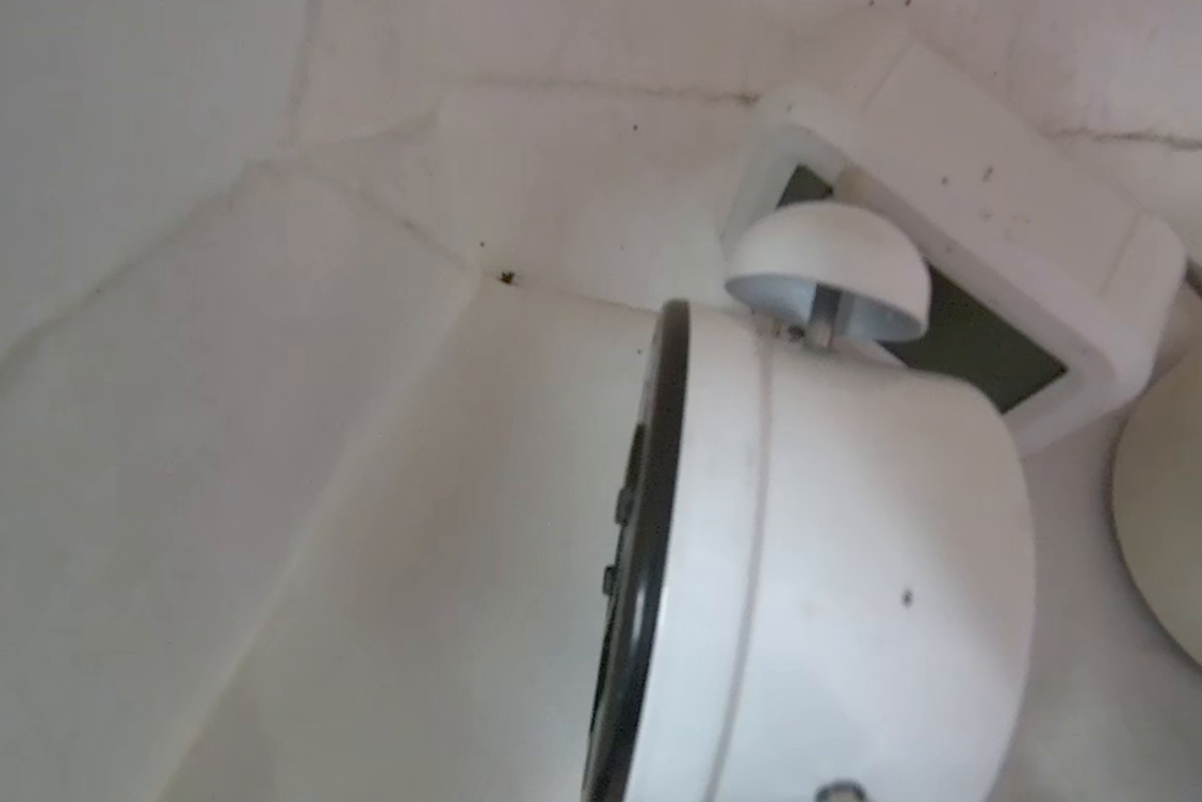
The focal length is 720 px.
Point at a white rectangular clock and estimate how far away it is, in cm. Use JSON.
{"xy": [979, 201], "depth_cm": 11.6}
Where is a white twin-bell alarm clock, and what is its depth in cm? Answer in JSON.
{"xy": [849, 591], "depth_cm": 8.8}
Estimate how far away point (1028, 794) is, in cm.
14.3
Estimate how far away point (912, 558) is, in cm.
9.1
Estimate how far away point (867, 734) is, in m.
0.09
